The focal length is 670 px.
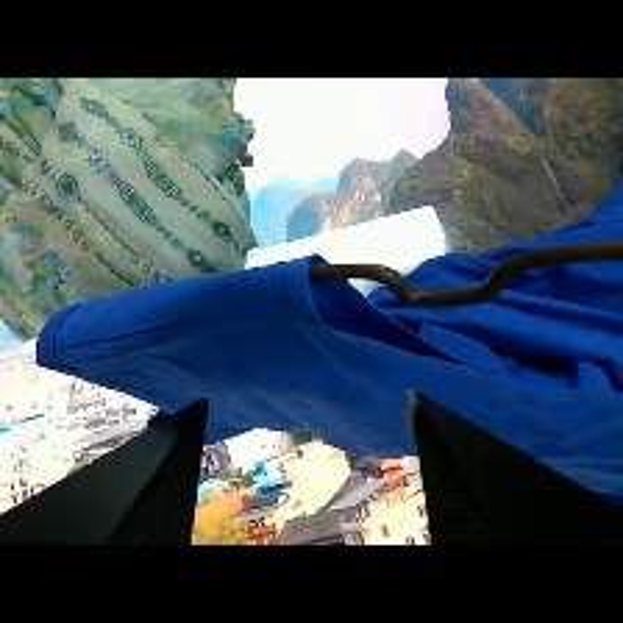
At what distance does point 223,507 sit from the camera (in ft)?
1.762

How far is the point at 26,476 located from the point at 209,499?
0.146 m

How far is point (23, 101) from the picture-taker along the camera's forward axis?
2.005 feet

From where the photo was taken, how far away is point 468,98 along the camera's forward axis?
689 millimetres

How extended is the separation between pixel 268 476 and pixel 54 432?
177mm

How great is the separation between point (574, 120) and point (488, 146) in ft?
0.329

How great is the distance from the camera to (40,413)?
54.5cm

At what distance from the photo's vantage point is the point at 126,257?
1.753ft

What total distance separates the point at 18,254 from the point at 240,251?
0.184 meters

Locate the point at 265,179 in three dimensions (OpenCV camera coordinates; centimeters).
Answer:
(-2.5, -13.7, 64.4)

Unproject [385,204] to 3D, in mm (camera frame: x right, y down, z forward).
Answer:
(90, -113, 644)

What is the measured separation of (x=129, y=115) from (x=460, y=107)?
0.338 m

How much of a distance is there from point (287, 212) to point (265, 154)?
6.6cm

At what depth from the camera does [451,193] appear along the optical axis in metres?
0.652

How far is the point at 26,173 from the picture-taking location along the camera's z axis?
55.3cm

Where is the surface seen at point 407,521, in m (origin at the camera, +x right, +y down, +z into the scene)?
(0.095, 0.164, 0.548)

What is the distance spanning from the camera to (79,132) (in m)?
0.536

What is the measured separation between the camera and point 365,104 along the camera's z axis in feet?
2.224
